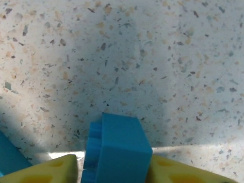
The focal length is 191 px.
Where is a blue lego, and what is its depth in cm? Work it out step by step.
Pixel: (120, 142)
Edges: (85, 159), (148, 168)
Size in the image = √((148 - 85)² + (168 - 159)²) = 64 px
Actual size ≈ 2.5 cm
Distance = focal length · actual size / size in the image = 191 · 2.5 / 64 = 7.5 cm
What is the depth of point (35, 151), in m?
0.103
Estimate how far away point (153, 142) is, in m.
0.104
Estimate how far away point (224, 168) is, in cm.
10.9
